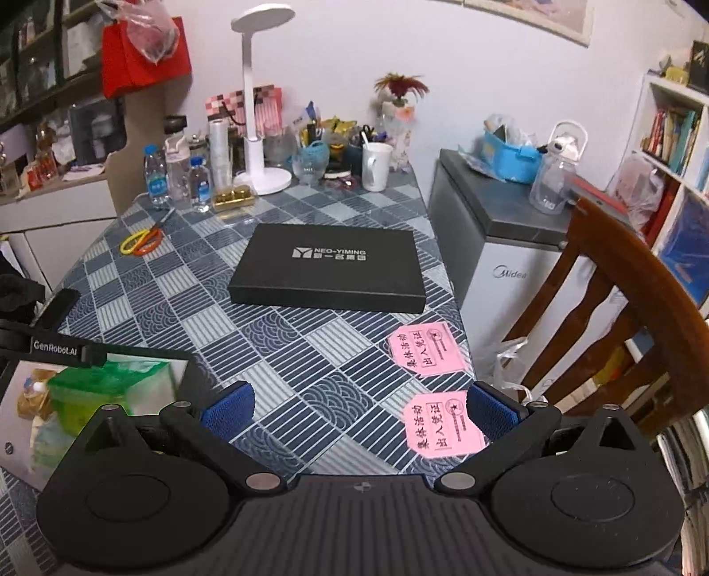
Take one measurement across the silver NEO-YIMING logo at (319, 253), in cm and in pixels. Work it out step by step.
True span ≈ 13.0 cm
Edge pixels: (293, 252), (366, 255)
Span in pixels = sqrt((366 - 293)^2 + (255 - 252)^2) = 73 px
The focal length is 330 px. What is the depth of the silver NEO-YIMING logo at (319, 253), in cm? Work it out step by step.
Distance = focal length * true span / span in pixels = 330 * 13.0 / 73 = 58.8 cm
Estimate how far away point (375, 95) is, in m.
0.967
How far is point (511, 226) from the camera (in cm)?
69.4
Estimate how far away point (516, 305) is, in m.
0.864
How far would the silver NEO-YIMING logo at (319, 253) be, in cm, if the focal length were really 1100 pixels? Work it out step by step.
Distance = focal length * true span / span in pixels = 1100 * 13.0 / 73 = 195.9 cm
